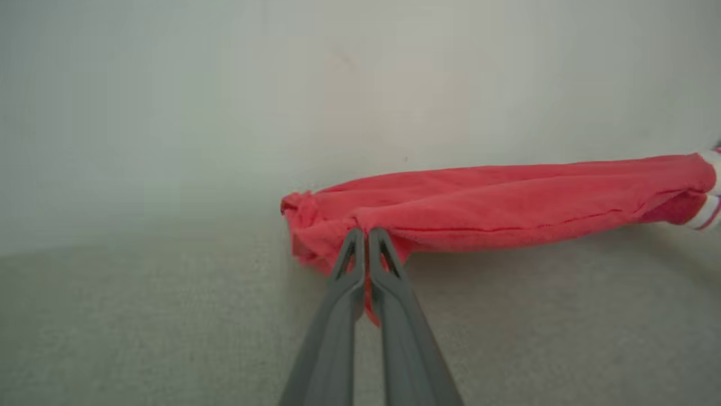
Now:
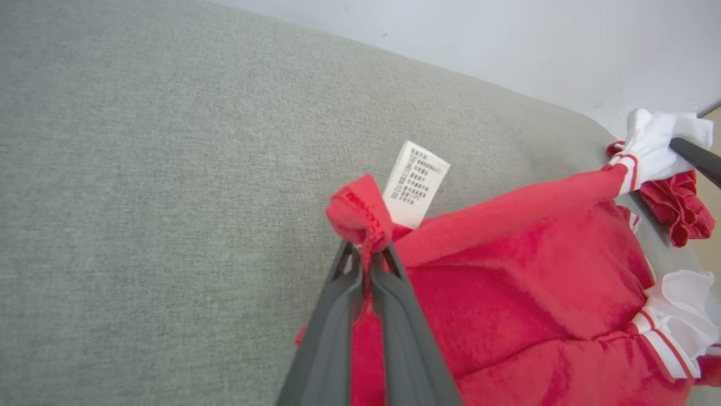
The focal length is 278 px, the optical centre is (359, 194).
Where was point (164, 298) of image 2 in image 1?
out of view
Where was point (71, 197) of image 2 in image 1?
out of view
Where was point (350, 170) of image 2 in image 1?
out of view
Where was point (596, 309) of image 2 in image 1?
out of view
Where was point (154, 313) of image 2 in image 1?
out of view
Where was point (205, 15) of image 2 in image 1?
[228, 265]
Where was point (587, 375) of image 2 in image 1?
out of view
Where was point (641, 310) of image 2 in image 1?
out of view
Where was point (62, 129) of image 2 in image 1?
out of view
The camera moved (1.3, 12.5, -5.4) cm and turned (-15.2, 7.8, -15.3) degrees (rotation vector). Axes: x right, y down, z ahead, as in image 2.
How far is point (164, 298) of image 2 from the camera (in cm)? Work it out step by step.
In image 1: out of view, so can't triangulate
Depth by eye ~ 11.7 cm
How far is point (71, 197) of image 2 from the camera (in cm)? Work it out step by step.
In image 1: out of view, so can't triangulate
Depth by eye ~ 12.3 cm
